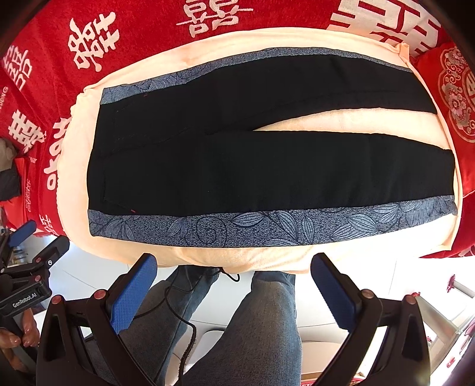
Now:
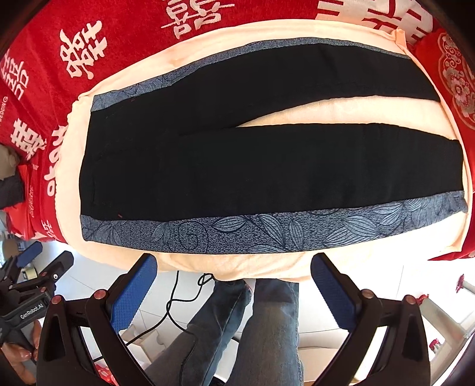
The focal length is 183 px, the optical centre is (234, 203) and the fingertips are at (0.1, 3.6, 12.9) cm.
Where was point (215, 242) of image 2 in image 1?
[233, 236]
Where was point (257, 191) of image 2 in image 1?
[275, 190]
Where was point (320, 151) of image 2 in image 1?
[330, 157]
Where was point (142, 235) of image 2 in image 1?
[157, 230]
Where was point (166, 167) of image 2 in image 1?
[184, 164]
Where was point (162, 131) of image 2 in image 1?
[179, 129]
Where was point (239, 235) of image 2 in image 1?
[256, 230]
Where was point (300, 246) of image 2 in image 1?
[311, 239]
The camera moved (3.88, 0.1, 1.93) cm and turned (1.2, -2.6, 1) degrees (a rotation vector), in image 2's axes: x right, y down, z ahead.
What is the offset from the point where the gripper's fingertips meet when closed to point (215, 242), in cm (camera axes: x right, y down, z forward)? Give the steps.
In image 1: (233, 236)
Lens distortion: small
With the camera's turn undone = (233, 236) rotated by (-1.2, 2.6, -1) degrees = (242, 240)
Shift in x = 242 - 215 = 27 px
Pixels from centre = 242 - 234 = 8 px
Depth = (focal length × move right - pixels from centre × move ahead) / shift = (183 × 3.88 - 8 × 1.93) / 27 = (710.04 - 15.44) / 27 = 694.6 / 27 = 25.7 cm
Right of the camera ≈ -2.9 cm
Down from the camera ≈ 5.6 cm
Offset = (right, down, depth) - fingertips = (-2.9, 5.6, 25.7) - (0.1, 3.6, 12.9) = (-3.0, 2.0, 12.8) cm
Between the fingers? no
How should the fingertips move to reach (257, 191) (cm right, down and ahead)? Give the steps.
In image 1: (275, 190)
Lens distortion: small
With the camera's turn undone = (275, 190) rotated by (-1.2, 2.6, -1) degrees = (284, 193)
Shift in x = 284 - 257 = 27 px
Pixels from centre = 284 - 234 = 50 px
Depth = (focal length × move right - pixels from centre × move ahead) / shift = (183 × 3.88 - 50 × 1.93) / 27 = (710.04 - 96.5) / 27 = 613.54 / 27 = 22.7 cm
Right of the camera = (x - centre x) × depth / focal length = (257 - 234) × 22.7 / 183 = 2.9 cm
Down from the camera = (y - centre y) × depth / focal length = (191 - 203) × 22.7 / 183 = -1.5 cm
Offset = (right, down, depth) - fingertips = (2.9, -1.5, 22.7) - (0.1, 3.6, 12.9) = (2.8, -5.1, 9.8) cm
Between the fingers? no
